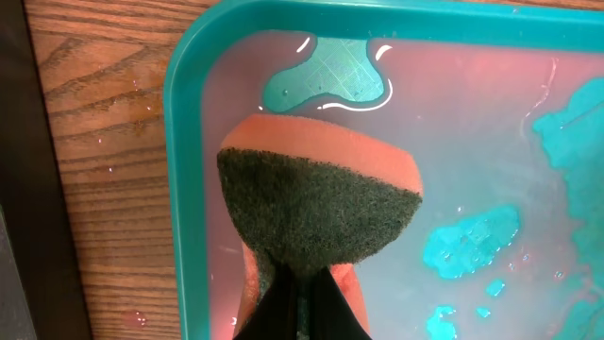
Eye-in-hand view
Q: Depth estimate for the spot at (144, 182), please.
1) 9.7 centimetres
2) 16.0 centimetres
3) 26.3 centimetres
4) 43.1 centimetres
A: 2)
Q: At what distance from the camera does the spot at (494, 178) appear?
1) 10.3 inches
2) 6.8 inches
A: 2)
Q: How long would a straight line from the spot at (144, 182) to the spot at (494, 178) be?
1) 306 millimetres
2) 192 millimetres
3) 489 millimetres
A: 2)
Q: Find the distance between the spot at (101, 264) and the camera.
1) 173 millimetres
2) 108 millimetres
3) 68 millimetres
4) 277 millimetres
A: 1)
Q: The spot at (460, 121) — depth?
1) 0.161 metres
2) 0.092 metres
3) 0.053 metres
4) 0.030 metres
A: 1)
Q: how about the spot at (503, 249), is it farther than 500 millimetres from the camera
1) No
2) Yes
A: 1)
